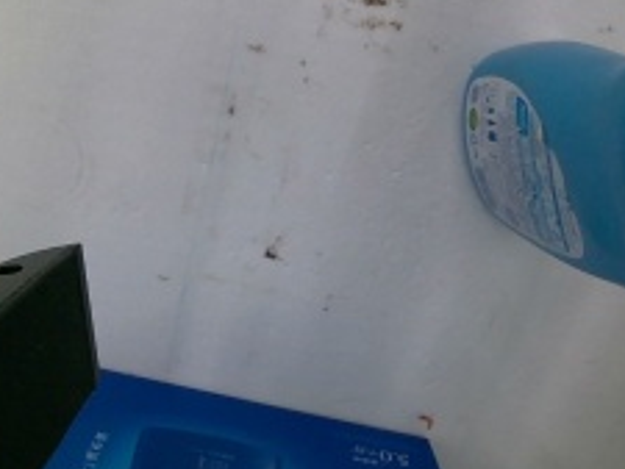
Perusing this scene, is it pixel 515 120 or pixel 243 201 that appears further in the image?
pixel 243 201

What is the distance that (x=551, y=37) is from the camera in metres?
0.301

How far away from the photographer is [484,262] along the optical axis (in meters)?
0.329

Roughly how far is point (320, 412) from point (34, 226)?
0.604 ft

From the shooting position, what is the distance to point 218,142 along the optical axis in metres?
0.303

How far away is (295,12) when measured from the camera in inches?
11.43

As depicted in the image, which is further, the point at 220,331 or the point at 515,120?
the point at 220,331

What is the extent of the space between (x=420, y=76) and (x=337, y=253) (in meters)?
0.100

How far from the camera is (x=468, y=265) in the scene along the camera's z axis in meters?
0.328

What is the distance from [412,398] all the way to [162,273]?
0.158m

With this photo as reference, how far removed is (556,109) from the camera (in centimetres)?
20.5

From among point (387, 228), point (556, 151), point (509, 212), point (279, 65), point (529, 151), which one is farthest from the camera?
point (387, 228)

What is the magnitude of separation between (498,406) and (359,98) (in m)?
0.197

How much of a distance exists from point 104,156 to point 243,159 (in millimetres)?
68

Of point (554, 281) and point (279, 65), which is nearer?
point (279, 65)

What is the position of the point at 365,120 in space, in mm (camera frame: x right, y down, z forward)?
(27, -57, 306)

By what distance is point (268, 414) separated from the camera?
330mm

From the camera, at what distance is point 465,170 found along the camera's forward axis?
316 millimetres

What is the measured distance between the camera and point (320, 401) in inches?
13.50

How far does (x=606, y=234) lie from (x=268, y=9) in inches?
7.42

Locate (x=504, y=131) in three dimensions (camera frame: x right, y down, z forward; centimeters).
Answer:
(7.9, -4.2, 24.8)

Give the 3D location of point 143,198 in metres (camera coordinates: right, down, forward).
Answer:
(-0.085, -0.018, 0.308)

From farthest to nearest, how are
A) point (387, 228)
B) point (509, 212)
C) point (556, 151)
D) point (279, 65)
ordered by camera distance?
point (387, 228), point (279, 65), point (509, 212), point (556, 151)
